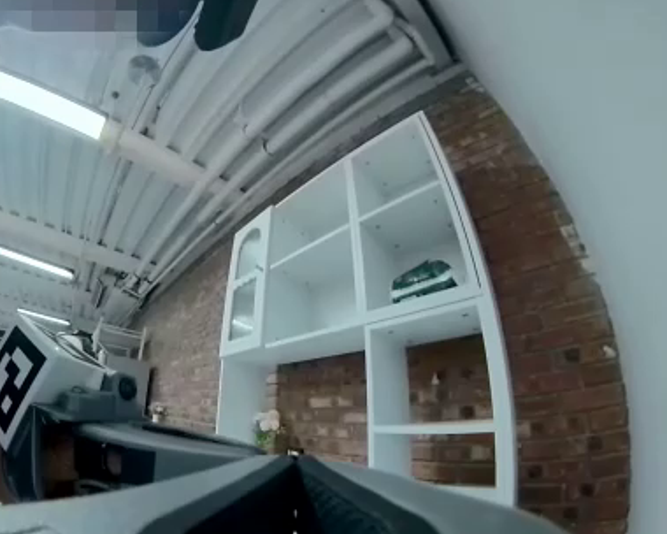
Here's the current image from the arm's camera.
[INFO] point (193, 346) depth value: 200.5 cm.
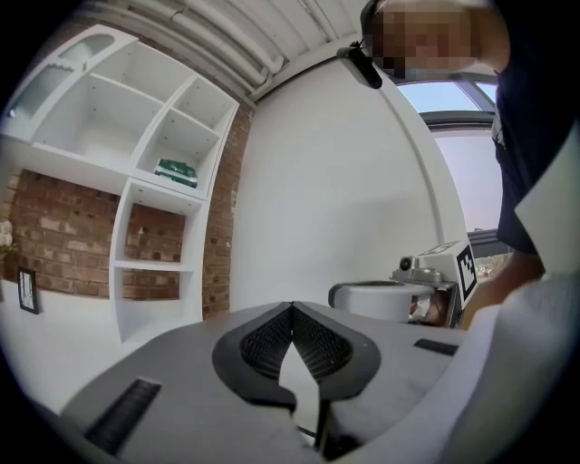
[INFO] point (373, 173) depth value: 48.5 cm.
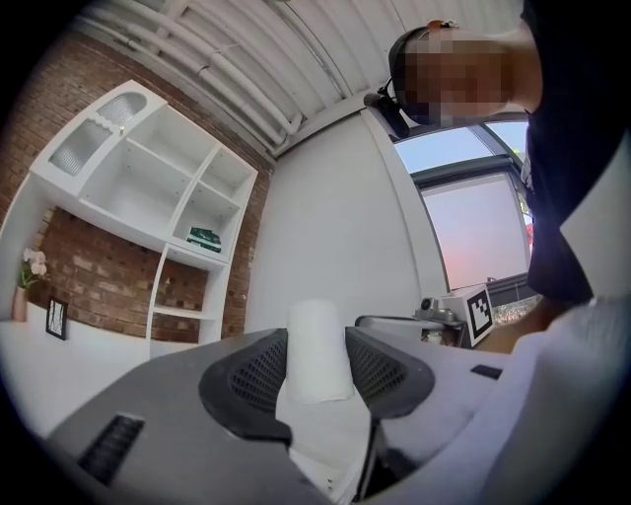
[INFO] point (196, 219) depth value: 74.8 cm.
